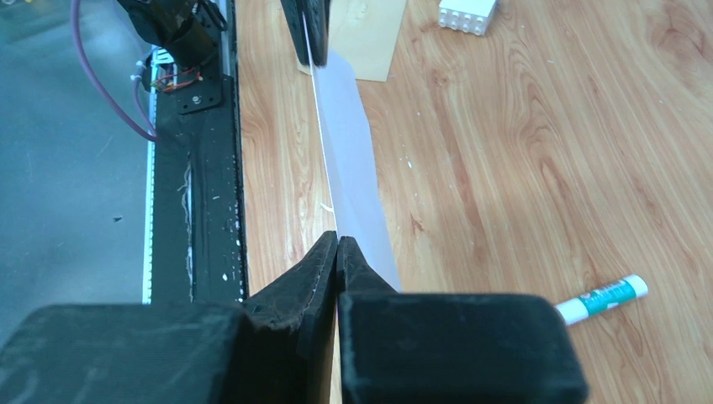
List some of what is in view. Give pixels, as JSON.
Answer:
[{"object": "letter", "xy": [354, 168]}]

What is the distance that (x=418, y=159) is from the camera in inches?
17.02

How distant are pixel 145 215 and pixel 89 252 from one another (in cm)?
8.7

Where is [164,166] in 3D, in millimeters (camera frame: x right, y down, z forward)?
(-259, -46, 493)

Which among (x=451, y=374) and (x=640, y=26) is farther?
(x=640, y=26)

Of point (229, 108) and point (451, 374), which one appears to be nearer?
point (451, 374)

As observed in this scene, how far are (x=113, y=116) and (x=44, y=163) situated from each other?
124 millimetres

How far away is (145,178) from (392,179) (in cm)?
33.9

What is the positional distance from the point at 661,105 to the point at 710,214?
128 millimetres

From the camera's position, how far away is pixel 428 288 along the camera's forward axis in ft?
1.25

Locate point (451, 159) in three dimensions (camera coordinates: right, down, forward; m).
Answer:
(0.116, -0.048, 0.425)

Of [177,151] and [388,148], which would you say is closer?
[388,148]

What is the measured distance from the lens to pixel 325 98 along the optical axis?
0.557ft

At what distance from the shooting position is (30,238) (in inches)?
19.48

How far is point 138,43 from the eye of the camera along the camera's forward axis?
23.13 inches

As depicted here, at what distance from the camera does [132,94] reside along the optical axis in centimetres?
55.0

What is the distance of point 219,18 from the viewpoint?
559mm

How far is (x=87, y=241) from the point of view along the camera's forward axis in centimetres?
47.6
